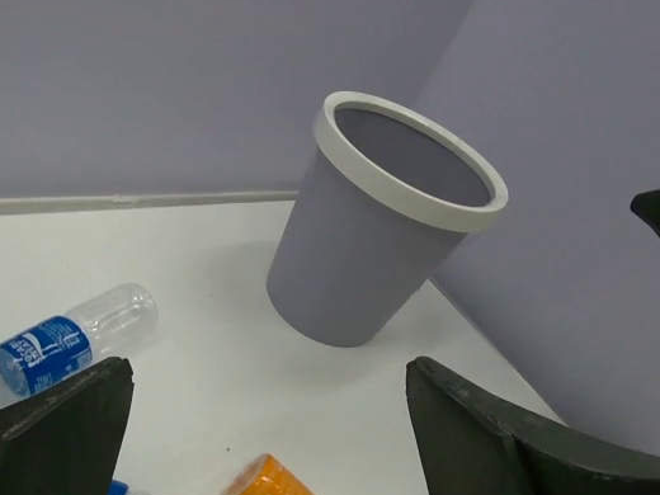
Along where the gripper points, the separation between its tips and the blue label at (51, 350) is 18 cm.
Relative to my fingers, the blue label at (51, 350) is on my left.
